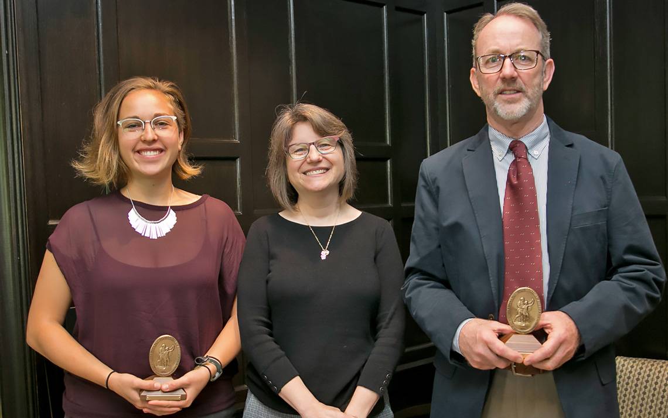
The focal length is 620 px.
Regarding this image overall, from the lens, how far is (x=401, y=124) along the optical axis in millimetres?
3939

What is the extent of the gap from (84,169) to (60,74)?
0.63 m

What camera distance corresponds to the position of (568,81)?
11.2 feet

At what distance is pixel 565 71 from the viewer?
135 inches

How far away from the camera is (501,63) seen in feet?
6.10

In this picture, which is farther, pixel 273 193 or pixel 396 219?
pixel 396 219

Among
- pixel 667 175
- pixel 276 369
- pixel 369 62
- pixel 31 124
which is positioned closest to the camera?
pixel 276 369

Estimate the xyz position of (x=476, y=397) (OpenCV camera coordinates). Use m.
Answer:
(0.41, 0.55, 1.81)

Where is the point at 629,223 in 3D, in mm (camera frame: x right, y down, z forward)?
(829, 42, 1750)

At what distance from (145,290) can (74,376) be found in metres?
0.40

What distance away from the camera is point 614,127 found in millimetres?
3234

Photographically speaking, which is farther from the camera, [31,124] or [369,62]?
[369,62]

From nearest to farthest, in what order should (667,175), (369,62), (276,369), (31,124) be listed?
(276,369), (31,124), (667,175), (369,62)

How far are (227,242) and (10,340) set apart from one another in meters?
0.98

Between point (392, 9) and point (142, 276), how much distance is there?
8.24ft

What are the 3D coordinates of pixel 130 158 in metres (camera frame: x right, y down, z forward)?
(-0.70, -0.17, 2.13)

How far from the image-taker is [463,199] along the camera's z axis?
188 cm

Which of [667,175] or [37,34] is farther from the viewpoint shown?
[667,175]

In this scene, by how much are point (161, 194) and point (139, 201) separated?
0.08 m

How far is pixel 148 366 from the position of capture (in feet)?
6.72

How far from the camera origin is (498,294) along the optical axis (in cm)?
180

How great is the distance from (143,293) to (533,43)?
1.45 metres

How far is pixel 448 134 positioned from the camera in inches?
158
